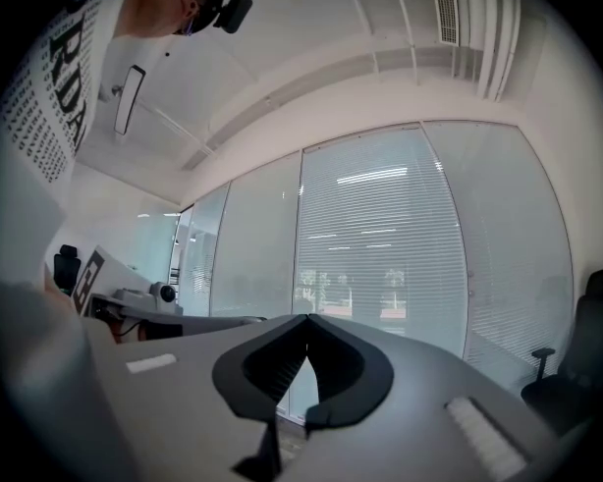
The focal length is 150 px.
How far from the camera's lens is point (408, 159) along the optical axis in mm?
791

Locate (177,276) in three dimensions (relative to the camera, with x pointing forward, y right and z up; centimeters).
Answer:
(216.9, -220.6, -62.0)

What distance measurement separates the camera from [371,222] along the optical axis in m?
0.83

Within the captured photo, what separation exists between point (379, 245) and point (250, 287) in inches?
38.78

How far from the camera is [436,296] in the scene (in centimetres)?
58.4

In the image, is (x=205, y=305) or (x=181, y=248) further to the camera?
(x=181, y=248)

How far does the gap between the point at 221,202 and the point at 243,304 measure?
3.921ft

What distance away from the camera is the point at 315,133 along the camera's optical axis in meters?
1.19

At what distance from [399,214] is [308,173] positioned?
73.4 centimetres

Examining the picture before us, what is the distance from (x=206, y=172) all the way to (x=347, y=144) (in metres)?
2.25

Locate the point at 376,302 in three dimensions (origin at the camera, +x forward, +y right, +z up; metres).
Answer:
(0.722, 0.410, -0.340)

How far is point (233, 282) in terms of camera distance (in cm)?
124.2

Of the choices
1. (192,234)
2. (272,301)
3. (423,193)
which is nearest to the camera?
(423,193)

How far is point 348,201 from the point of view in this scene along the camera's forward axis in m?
0.93

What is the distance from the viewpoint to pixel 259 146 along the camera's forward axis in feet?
5.03

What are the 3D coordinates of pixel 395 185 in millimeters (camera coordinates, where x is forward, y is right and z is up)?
(807, 590, 357)

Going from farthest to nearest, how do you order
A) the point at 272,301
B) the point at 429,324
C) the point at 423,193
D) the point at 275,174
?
1. the point at 275,174
2. the point at 272,301
3. the point at 423,193
4. the point at 429,324

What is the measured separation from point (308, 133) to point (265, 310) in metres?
1.57

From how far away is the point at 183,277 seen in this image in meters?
1.79

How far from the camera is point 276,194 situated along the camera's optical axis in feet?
4.00

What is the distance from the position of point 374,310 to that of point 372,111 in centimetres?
155.0

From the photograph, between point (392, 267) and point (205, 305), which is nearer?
point (392, 267)
